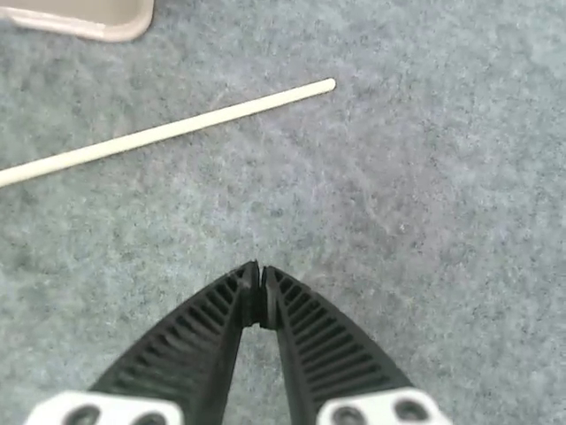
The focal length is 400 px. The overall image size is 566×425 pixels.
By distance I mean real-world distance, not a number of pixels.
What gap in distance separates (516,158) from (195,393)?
0.218m

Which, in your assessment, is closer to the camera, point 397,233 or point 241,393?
point 241,393

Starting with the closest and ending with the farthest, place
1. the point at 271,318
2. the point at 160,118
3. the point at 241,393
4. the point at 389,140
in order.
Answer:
the point at 271,318 → the point at 241,393 → the point at 160,118 → the point at 389,140

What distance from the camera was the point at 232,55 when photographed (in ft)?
0.669

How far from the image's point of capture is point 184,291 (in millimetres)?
168

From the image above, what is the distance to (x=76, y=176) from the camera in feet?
0.565

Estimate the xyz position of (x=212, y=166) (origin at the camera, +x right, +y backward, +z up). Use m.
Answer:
(-0.031, -0.186, 0.019)

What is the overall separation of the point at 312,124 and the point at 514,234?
0.393 feet

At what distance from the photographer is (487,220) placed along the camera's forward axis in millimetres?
210

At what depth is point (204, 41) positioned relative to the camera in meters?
0.203

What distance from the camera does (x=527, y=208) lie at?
0.712 feet

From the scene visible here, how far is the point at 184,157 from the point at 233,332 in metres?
0.099

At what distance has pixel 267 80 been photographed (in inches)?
8.05

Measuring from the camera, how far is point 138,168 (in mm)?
179

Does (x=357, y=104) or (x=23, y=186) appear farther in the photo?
(x=357, y=104)

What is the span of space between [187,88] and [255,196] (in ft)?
0.204

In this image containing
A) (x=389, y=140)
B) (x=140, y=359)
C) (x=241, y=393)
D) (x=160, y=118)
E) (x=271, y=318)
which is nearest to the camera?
(x=140, y=359)

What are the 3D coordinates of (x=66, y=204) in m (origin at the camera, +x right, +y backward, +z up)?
(-0.089, -0.168, 0.001)

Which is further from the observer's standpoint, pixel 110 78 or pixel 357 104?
pixel 357 104

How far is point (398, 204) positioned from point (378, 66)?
79 millimetres

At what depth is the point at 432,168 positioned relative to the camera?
21.1cm

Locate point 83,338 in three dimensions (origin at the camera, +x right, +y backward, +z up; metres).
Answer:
(-0.076, -0.156, -0.050)

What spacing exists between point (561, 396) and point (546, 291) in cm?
5.0
